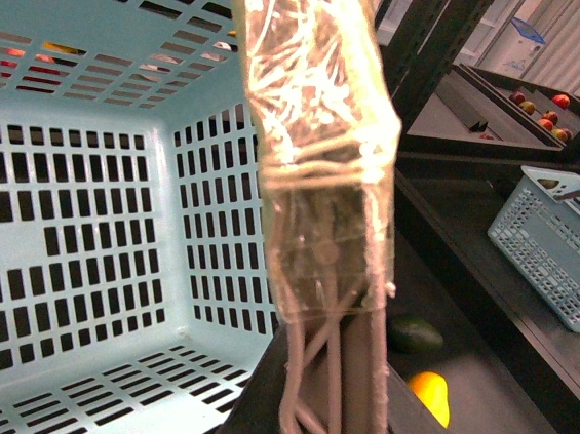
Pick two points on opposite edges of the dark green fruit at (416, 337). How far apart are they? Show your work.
True span ≈ 5.9 cm
Opposite edges: (416, 316), (416, 352)
Apparent span = 352 − 316 = 36 px
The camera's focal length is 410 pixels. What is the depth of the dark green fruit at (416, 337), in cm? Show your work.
Distance from the camera = focal length × true span / apparent span = 410 × 5.9 / 36 = 67.2 cm
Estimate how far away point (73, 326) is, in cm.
31.3
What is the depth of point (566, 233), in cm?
95.4
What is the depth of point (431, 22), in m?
0.930
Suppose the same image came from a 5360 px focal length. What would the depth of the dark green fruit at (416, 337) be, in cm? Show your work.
Distance from the camera = focal length × true span / apparent span = 5360 × 5.9 / 36 = 878.4 cm
